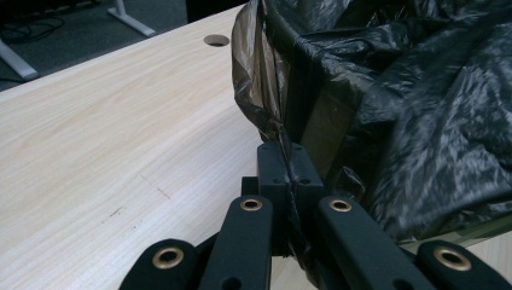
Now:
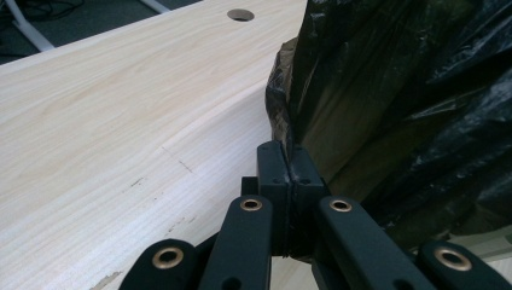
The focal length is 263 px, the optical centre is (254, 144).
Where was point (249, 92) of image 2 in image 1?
[225, 116]
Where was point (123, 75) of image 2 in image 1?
[102, 105]
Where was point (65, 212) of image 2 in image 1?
[45, 246]
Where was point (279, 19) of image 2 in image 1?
hidden
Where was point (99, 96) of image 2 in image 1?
[78, 127]
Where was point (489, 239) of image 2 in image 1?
hidden
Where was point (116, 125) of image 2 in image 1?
[95, 155]
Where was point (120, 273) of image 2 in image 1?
out of view
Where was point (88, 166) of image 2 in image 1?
[68, 198]
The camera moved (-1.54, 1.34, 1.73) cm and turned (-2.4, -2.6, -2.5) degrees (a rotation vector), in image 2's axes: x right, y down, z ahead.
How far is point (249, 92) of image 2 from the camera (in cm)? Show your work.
Match in image 1: (225, 116)
Lens distortion: small
With the camera's turn undone = (225, 116) rotated by (2.4, 2.6, 2.5) degrees = (238, 104)
Parallax in y = 104 - 92 = 12 px
Pixels from centre = 104 - 144 = -40 px
Depth = (focal length * move down - pixels from centre * move ahead) / parallax = (263 * 1.34 - (-40) * 1.73) / 12 = (352.42 - (-69.2)) / 12 = 421.62 / 12 = 35.1 cm
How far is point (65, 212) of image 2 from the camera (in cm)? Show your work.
Match in image 1: (45, 246)
Lens distortion: small
With the camera's turn undone = (45, 246) rotated by (2.4, 2.6, 2.5) degrees = (63, 222)
Parallax in y = 222 - 212 = 10 px
Pixels from centre = 222 - 144 = 78 px
Depth = (focal length * move down - pixels from centre * move ahead) / parallax = (263 * 1.34 - 78 * 1.73) / 10 = (352.42 - 134.94) / 10 = 217.48 / 10 = 21.7 cm
